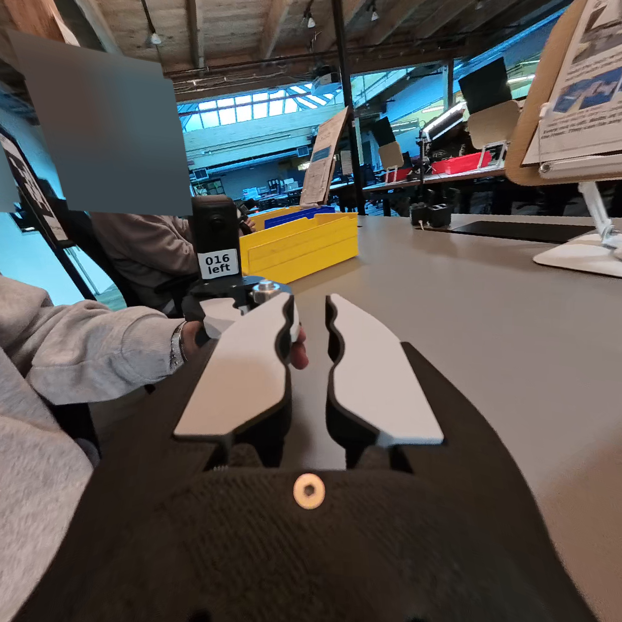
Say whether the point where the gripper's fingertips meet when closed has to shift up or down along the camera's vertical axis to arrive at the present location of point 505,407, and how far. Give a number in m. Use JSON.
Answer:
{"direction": "down", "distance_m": 0.084}

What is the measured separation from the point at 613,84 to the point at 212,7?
543.8 centimetres

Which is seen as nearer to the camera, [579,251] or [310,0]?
[579,251]

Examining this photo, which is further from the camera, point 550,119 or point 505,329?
point 550,119

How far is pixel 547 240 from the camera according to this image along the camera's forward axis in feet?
1.600

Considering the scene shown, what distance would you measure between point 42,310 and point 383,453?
0.452 metres

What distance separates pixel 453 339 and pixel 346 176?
4632 millimetres

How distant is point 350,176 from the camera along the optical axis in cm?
443.7

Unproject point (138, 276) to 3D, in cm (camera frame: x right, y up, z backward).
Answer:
(-65.9, 13.3, -99.7)

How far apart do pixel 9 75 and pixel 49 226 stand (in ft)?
17.502

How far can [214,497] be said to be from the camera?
0.049 metres

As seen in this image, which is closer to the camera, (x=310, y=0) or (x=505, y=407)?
(x=505, y=407)

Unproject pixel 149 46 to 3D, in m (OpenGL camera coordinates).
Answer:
(-2.499, 4.097, -4.047)

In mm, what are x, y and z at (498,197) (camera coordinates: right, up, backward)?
(1330, 807, -1855)

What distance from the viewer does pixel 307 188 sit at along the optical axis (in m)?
1.466

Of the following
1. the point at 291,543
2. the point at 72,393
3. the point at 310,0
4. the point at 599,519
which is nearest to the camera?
the point at 291,543

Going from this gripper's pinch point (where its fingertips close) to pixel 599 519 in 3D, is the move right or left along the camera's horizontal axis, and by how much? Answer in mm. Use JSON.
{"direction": "right", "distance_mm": 155}

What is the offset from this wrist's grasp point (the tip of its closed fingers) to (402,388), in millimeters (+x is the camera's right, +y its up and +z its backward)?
(28, -30, 68)

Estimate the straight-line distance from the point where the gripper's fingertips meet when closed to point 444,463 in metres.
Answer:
0.101

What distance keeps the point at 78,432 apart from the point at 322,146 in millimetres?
1487

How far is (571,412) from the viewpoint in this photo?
0.194 m

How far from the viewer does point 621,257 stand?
14.08 inches

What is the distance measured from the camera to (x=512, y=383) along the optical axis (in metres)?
0.228

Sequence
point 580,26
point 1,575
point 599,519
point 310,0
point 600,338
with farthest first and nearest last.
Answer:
point 310,0, point 580,26, point 600,338, point 1,575, point 599,519

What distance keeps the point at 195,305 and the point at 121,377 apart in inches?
7.57

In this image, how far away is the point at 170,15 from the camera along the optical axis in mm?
3590

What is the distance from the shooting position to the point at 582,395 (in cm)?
20.4
